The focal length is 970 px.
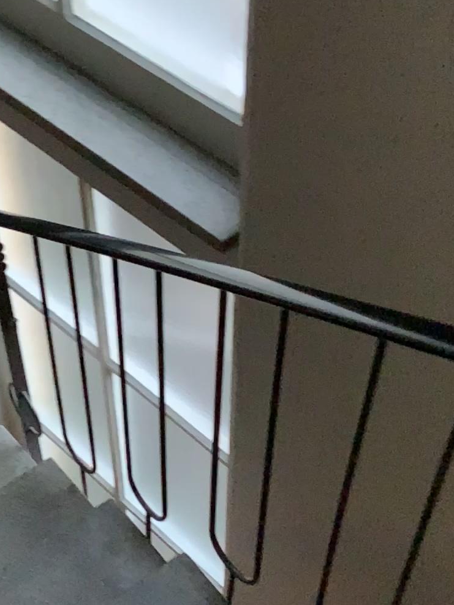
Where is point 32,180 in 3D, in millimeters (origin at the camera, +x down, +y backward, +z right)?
(-424, -3416, -679)

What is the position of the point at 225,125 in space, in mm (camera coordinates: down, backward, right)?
(-389, -2159, -3)

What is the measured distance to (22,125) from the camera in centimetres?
253

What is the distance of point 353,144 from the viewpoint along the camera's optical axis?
1568 mm

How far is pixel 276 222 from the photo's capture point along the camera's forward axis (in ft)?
5.92

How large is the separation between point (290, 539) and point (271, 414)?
0.68 m

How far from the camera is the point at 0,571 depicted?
235cm

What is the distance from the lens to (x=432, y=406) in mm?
1800

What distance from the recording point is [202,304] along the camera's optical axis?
2.28 metres

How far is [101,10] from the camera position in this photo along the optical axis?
7.66 ft

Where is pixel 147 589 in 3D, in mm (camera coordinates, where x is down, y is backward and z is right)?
(628, -2108, -174)

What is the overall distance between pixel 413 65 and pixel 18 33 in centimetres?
153

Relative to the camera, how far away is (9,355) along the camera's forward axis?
114 inches

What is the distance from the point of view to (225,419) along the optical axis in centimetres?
255
